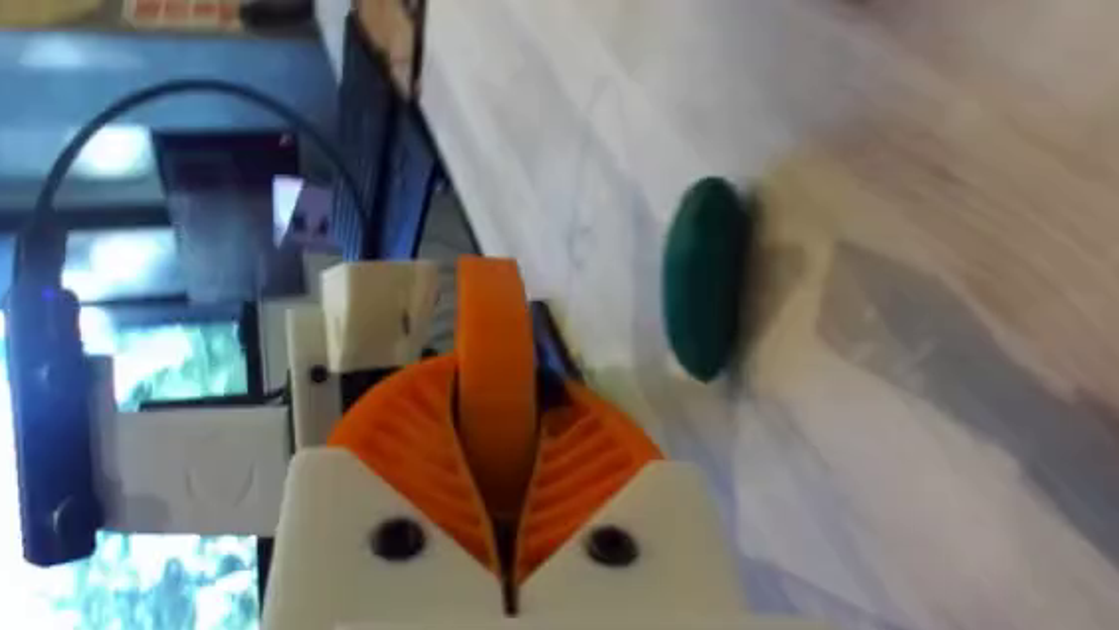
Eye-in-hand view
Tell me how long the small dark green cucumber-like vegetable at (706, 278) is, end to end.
0.089 m.
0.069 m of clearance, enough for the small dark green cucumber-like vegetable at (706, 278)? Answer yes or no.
Yes.
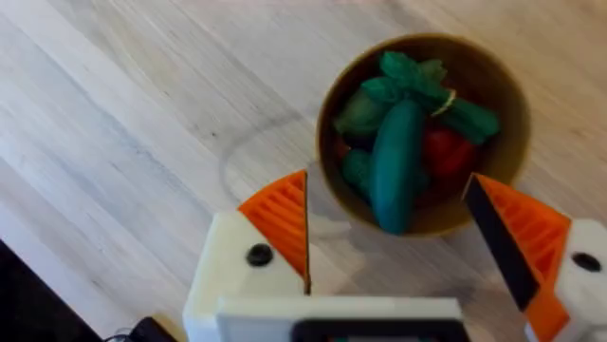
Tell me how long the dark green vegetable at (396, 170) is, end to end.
0.087 m.
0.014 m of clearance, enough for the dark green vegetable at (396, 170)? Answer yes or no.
No.
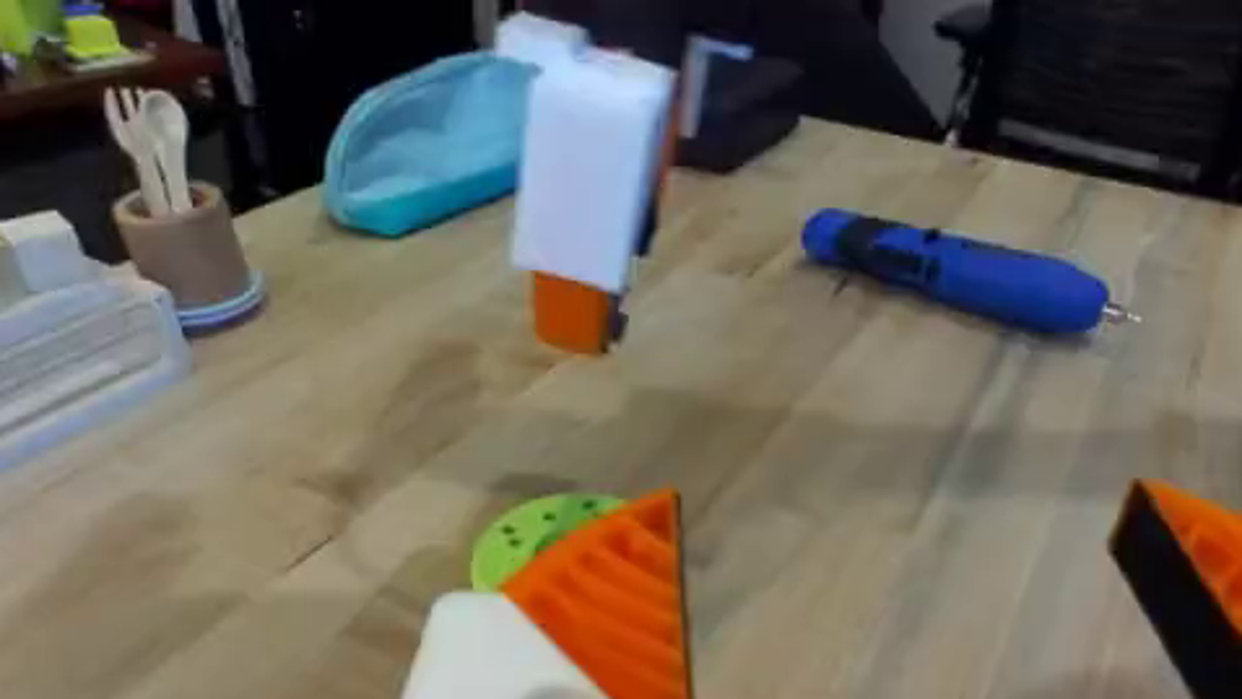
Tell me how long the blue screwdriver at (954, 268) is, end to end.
0.231 m.
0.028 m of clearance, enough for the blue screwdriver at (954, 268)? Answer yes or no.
No.
